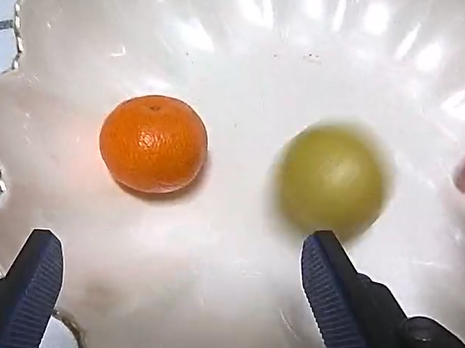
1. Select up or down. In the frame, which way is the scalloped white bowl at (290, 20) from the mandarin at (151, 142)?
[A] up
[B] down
A
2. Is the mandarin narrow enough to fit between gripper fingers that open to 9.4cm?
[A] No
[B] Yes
B
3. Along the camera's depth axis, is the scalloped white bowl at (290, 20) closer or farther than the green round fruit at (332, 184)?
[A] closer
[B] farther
B
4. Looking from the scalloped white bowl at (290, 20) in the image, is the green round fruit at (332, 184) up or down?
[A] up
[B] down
B
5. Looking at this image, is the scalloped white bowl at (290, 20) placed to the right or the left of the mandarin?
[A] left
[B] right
B
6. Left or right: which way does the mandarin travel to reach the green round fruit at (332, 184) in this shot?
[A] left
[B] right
B
